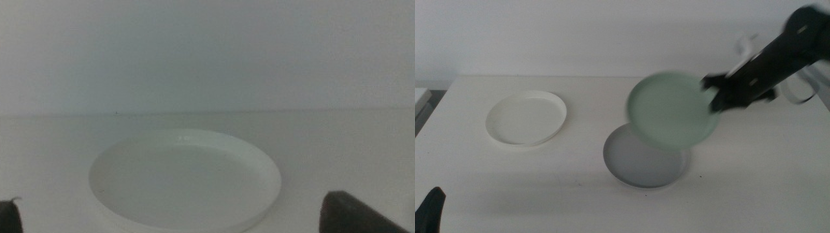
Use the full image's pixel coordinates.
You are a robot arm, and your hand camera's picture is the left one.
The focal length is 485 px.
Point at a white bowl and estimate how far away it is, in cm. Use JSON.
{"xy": [185, 180], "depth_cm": 48.4}
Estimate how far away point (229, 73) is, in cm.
62.7
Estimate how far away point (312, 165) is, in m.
0.511
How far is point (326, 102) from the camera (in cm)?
64.8
